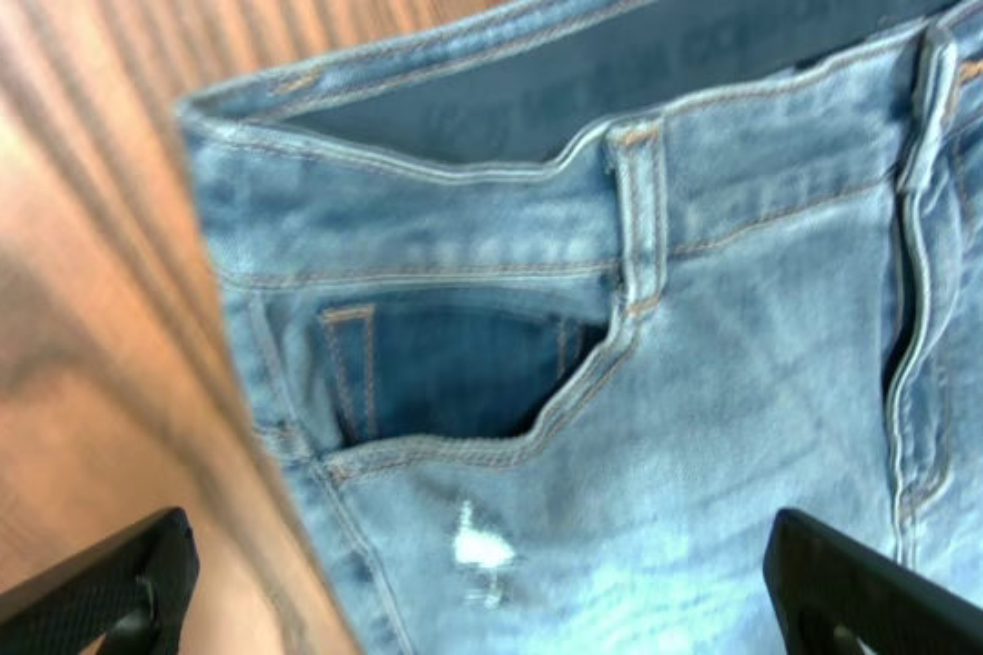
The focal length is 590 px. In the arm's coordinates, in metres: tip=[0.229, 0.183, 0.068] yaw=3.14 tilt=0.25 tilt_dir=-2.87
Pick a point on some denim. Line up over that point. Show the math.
Denim: pixel (643, 272)
Where the gripper would land: (414, 339)
Error right in the picture ≈ 0.069 m
Error up in the picture ≈ 0.017 m
Picture right, in the arm's axes = (cos(yaw), sin(yaw)) = (cos(3.14), sin(3.14)) = (-1.000, 0.002)
Picture up, in the arm's axes = (-sin(yaw), cos(yaw)) = (-0.002, -1.000)
Move = error right × picture right + error up × picture up = 0.069 × (-1.000, 0.002) + 0.017 × (-0.002, -1.000) = (-0.069, -0.017) m
Target = tip + move = (0.229, 0.183) + (-0.069, -0.017) = (0.160, 0.166) m
Length of the move = √((-0.069)² + (-0.017)²) = 0.071 m
Lined up before the move (within 0.02 m)? 0.071 ≥ 0.02, so no
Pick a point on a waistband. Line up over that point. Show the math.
Waistband: pixel (332, 210)
Where the gripper would land: (414, 339)
Error right in the picture ≈ -0.020 m
Error up in the picture ≈ 0.039 m
Picture right, in the arm's axes = (cos(yaw), sin(yaw)) = (cos(3.14), sin(3.14)) = (-1.000, 0.002)
Picture up, in the arm's axes = (-sin(yaw), cos(yaw)) = (-0.002, -1.000)
Move = error right × picture right + error up × picture up = -0.020 × (-1.000, 0.002) + 0.039 × (-0.002, -1.000) = (0.020, -0.039) m
Target = tip + move = (0.229, 0.183) + (0.020, -0.039) = (0.249, 0.144) m
Length of the move = √(0.020² + (-0.039)²) = 0.044 m
Lined up before the move (within 0.02 m)? 0.044 ≥ 0.02, so no
